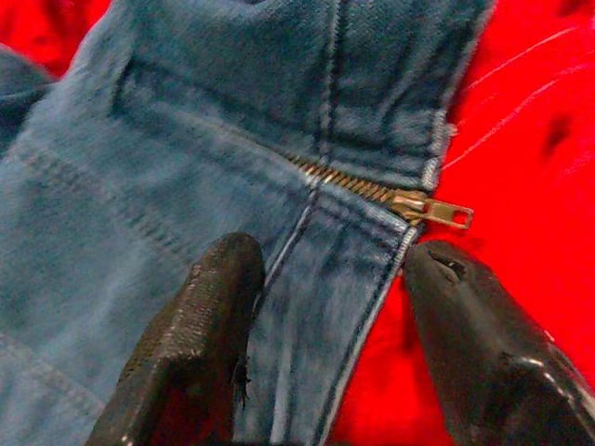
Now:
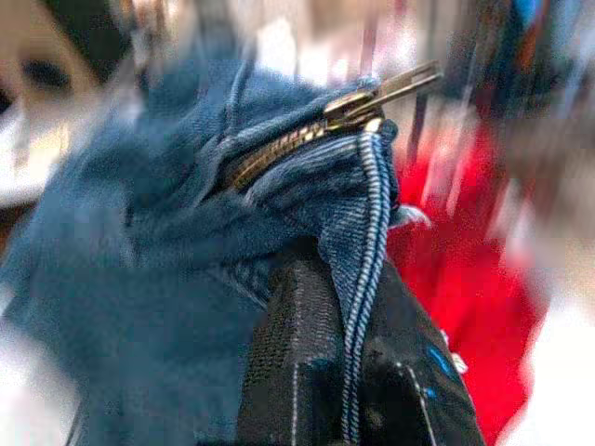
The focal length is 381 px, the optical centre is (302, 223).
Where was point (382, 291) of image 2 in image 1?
on the gripper
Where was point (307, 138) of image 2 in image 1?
moved
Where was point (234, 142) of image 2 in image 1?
moved
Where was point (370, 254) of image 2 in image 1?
moved
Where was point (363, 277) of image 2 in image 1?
moved
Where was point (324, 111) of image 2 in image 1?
moved
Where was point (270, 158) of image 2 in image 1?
moved
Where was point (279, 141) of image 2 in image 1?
moved
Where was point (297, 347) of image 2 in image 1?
moved
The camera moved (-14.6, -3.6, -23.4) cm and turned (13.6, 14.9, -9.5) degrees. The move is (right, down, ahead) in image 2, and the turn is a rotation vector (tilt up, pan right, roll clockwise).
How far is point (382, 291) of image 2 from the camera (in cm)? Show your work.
Same point in image 1: it moves with the camera, so can't triangulate
Depth ≈ 6.3 cm
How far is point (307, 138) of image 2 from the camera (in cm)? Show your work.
Same point in image 1: it moved, so can't triangulate
Depth ≈ 8.1 cm
